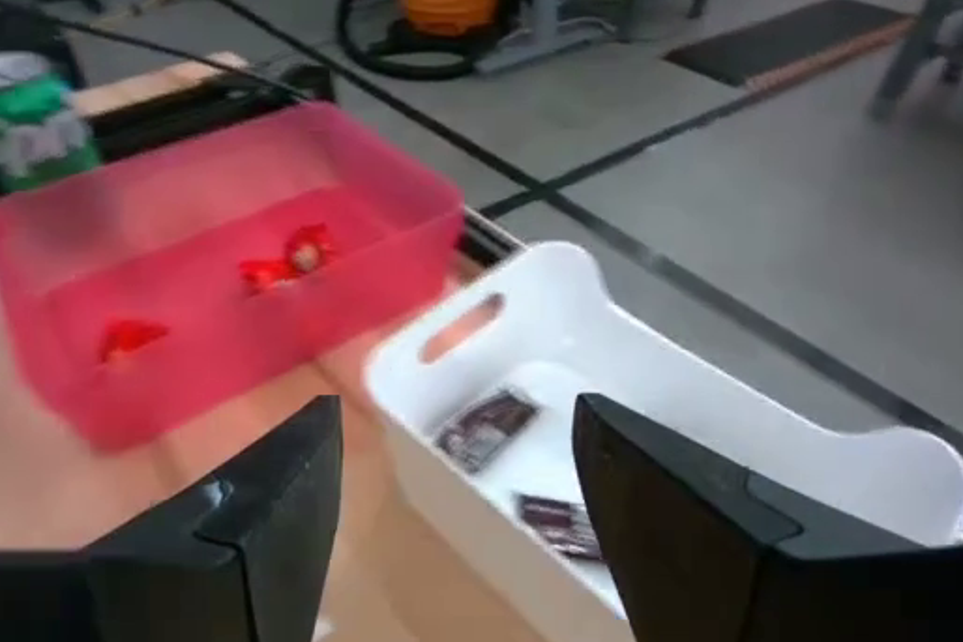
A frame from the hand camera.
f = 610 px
1. Determine the axial distance between the fingertips and the red basket at pixel [117, 246]. (in inches) No need to be exact.
13 inches.
2. Which way is the white basket at pixel [562, 347], left or right of the gripper jaws?
Right.
3. L/R offset to the red basket at pixel [117, 246] from the tips in inches? No need to be exact.
Left 9 inches.
4. tcp to the white basket at pixel [562, 347] along the approach axis, how far
(in inches) No need to be exact.
9 inches.
